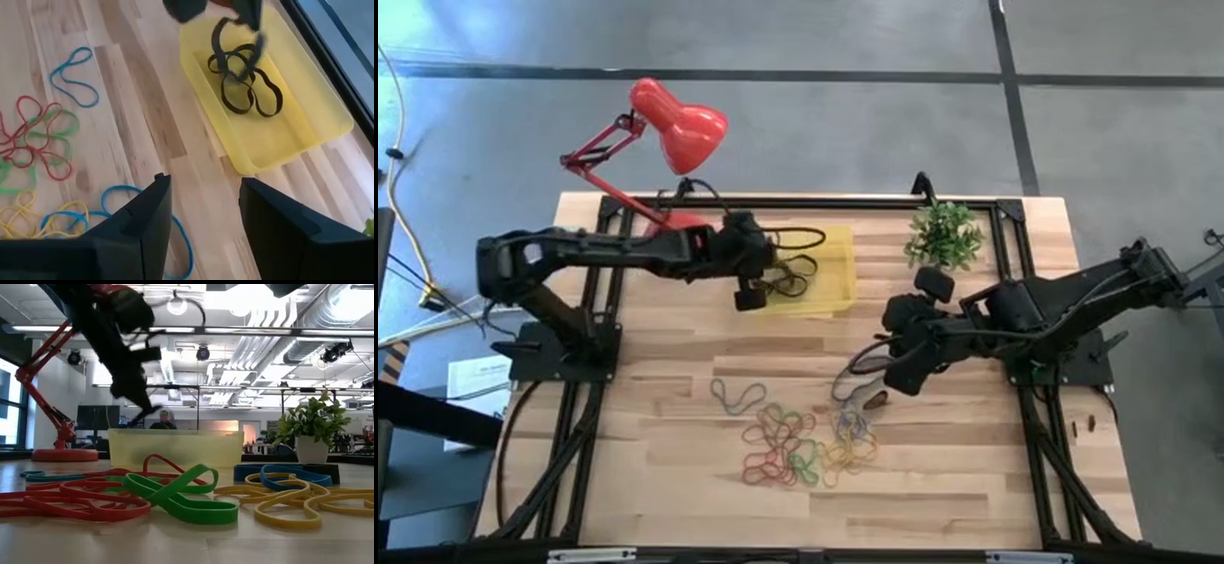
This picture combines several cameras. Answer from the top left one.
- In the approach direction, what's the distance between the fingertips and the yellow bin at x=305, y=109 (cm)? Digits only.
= 33.7
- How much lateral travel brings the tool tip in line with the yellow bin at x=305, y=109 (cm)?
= right: 19.8
